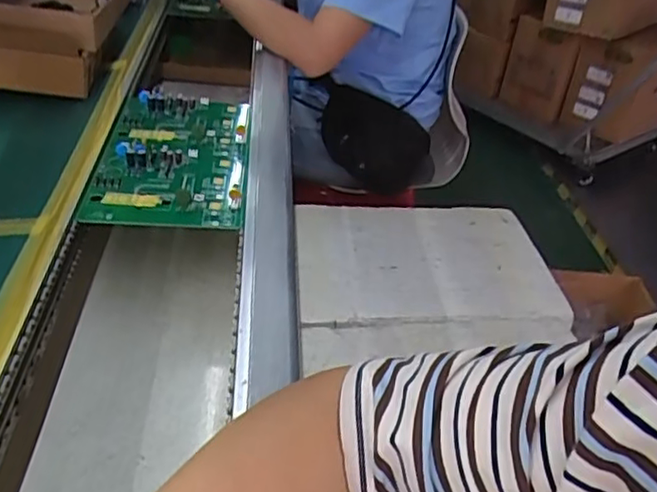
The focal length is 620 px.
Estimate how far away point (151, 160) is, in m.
0.699
